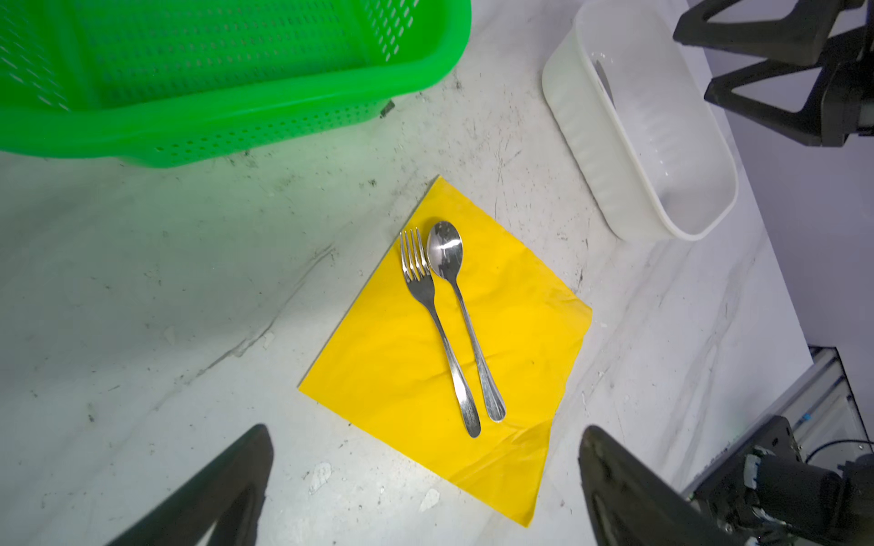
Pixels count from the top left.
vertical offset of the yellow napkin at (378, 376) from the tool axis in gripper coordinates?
Move 0.083 meters down.

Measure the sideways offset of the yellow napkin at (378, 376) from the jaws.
0.037 meters to the left or so.

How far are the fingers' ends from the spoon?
The fingertips are 0.175 meters from the spoon.

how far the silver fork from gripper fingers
The silver fork is 0.169 meters away.

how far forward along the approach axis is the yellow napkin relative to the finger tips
Around 0.112 meters forward.

